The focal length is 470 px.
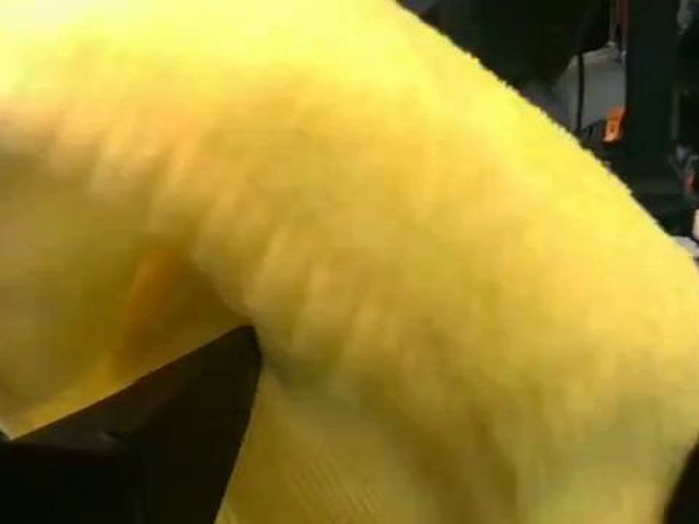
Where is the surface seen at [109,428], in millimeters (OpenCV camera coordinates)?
(-31, 21, 61)

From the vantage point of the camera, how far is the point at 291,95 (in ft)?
0.249

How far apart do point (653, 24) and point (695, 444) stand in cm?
48.4

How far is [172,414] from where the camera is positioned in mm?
67

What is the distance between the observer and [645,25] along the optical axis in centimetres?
41.9

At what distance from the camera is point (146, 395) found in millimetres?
71

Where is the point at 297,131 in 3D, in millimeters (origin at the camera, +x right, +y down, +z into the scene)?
(-8, -21, 76)

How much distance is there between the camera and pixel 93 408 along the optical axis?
0.219 ft

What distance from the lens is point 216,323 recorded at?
0.322ft

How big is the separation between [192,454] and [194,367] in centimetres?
1.4

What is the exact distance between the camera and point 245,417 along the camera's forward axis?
3.78 inches

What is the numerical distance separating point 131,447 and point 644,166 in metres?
0.546

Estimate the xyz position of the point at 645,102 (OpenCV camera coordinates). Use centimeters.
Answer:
(29.0, -15.6, 45.0)

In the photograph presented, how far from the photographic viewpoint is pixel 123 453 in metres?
0.056

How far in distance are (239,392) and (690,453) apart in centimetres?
7.5

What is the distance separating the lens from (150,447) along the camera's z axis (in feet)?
0.202
